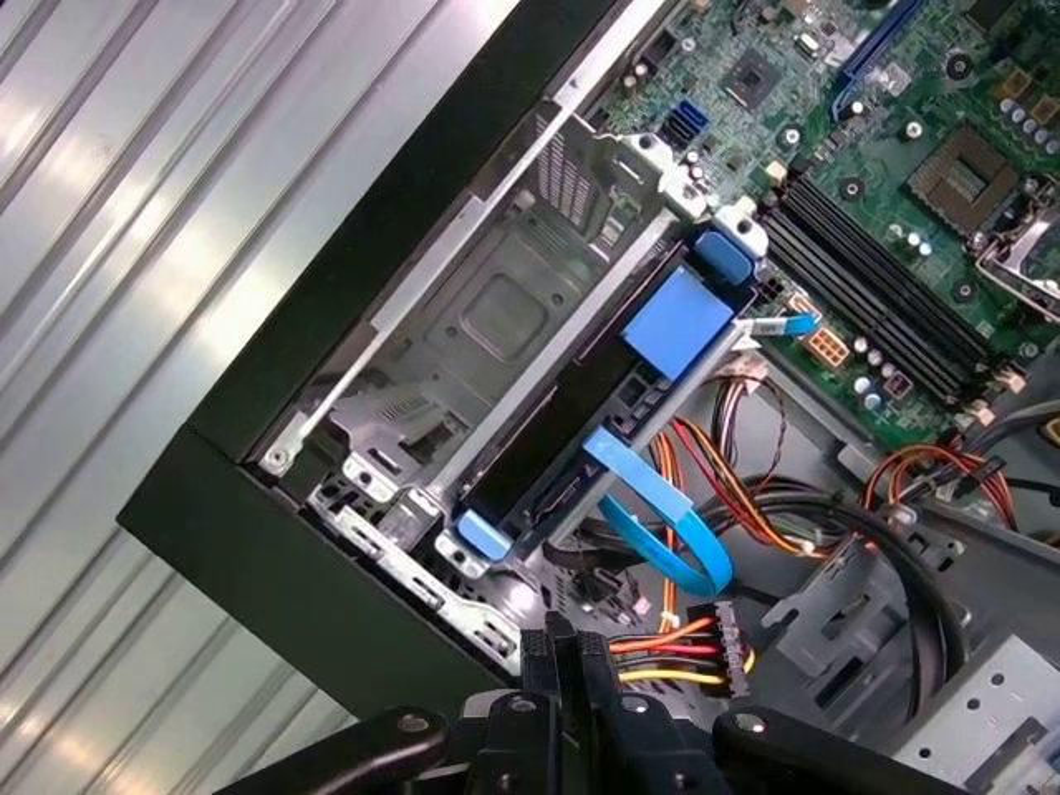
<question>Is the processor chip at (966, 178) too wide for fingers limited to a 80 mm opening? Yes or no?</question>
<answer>No.</answer>
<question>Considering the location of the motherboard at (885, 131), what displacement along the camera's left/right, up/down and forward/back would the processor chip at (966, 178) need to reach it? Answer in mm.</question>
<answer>Left: 40 mm, then up: 22 mm, then back: 0 mm.</answer>
